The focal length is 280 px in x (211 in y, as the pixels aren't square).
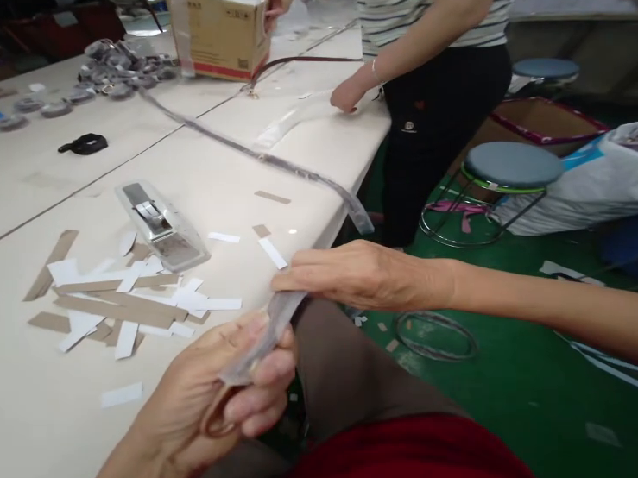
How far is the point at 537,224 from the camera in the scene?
1.320 meters

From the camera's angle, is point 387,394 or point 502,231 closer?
point 387,394

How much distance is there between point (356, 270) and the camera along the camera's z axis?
0.641 feet

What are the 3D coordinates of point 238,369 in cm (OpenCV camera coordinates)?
(-4.7, 9.9, 16.1)

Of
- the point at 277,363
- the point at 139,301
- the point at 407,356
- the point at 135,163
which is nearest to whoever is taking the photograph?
the point at 277,363

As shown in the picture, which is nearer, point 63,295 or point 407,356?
point 63,295

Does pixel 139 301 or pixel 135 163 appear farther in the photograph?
pixel 135 163

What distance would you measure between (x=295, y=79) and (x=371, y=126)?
0.520m

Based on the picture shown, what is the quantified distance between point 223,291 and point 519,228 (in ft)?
4.715

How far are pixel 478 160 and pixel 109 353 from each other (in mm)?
1189

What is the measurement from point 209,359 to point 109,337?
305 mm

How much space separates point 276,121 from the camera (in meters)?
0.712

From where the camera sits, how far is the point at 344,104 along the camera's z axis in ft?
2.191

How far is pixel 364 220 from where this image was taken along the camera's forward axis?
0.606 metres

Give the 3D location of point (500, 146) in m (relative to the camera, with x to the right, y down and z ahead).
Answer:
(0.668, -0.461, 1.094)

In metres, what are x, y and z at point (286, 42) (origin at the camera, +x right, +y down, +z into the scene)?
(-0.150, -1.192, 1.186)

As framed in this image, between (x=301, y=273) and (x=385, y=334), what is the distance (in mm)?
1036

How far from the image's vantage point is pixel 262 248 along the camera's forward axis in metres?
0.462

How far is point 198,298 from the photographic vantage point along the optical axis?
0.401m

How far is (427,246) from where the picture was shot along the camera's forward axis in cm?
131.3

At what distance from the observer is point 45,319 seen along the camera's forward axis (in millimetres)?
378

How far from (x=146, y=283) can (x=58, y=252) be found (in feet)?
0.702

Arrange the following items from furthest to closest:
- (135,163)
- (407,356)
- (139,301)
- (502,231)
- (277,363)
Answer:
1. (502,231)
2. (407,356)
3. (135,163)
4. (139,301)
5. (277,363)
